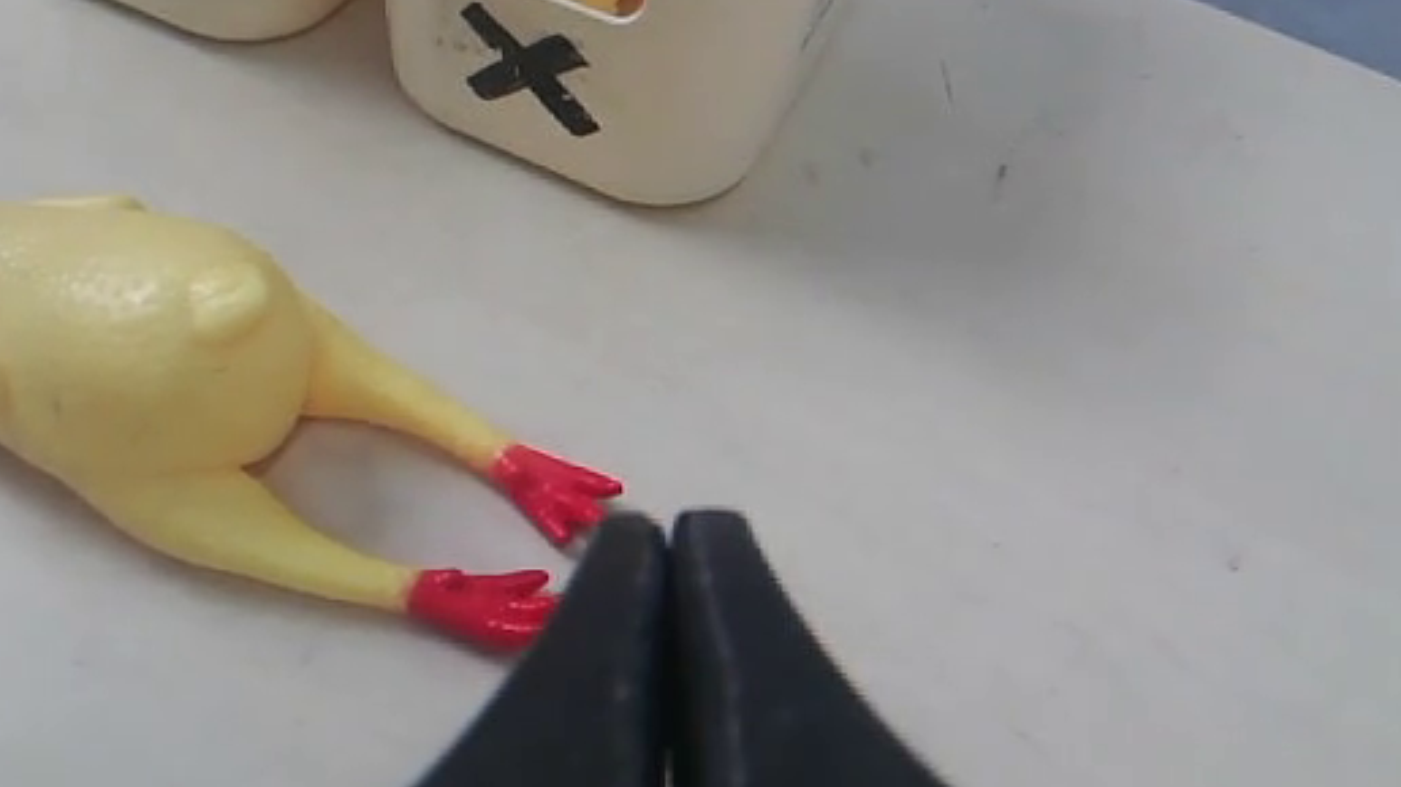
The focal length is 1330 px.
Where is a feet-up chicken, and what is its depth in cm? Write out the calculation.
Location: (120, 343)
Endpoints: (107, 513), (267, 255)
Size in the image = sqrt((267 - 107)^2 + (513 - 255)^2) = 304 px
Actual size ≈ 8.5 cm
Depth = focal length * actual size / size in the image = 1330 * 8.5 / 304 = 37.2 cm
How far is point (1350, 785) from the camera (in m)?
0.404
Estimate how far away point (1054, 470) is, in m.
0.466
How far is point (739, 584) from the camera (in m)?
0.101
